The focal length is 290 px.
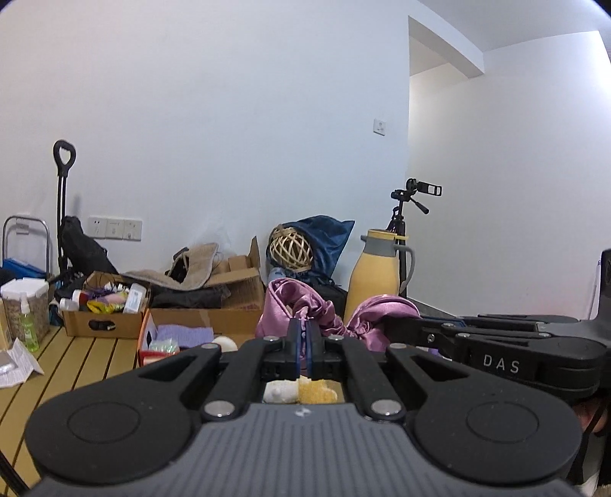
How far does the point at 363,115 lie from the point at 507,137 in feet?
4.527

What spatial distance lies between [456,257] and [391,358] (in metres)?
2.447

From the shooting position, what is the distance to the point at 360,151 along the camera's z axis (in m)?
1.425

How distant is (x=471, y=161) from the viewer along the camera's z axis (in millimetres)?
2061

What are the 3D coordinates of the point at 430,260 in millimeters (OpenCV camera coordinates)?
(1140, 41, 2408)

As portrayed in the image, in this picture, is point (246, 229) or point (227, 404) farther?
point (246, 229)

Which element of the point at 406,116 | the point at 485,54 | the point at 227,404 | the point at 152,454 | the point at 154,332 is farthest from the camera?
the point at 485,54

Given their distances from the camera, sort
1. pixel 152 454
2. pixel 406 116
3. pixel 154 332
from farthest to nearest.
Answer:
pixel 406 116 > pixel 154 332 > pixel 152 454

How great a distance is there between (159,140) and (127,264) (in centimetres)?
54.0

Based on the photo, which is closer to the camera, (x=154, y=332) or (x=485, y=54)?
(x=154, y=332)

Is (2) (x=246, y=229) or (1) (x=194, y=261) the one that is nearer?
(1) (x=194, y=261)

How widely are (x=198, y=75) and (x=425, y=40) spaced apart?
1.856 m

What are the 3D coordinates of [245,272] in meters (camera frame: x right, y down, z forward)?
(-0.180, 0.051, 0.866)

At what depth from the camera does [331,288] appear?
3.748 feet

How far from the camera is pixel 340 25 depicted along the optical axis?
48.66 inches

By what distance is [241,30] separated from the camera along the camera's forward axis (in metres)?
1.038

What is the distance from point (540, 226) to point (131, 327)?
2362 mm

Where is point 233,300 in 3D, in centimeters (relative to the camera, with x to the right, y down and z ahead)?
(-22.1, 14.1, 87.3)

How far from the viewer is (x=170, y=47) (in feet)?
3.041

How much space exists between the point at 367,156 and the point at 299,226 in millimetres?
602

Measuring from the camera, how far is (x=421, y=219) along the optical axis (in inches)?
98.55

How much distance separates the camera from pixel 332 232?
1.216m

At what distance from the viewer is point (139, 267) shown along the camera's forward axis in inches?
42.02
